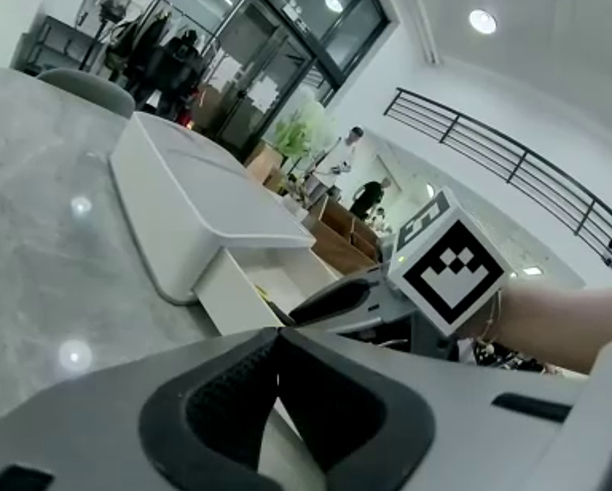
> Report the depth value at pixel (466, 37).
341.5 cm.
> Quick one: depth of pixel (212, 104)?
310.0 cm.
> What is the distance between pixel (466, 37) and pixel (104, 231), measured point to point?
629.9 cm.
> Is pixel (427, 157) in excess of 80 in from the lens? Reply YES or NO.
YES.
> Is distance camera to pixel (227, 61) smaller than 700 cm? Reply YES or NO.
YES.
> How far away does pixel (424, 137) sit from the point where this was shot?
452.9 cm.
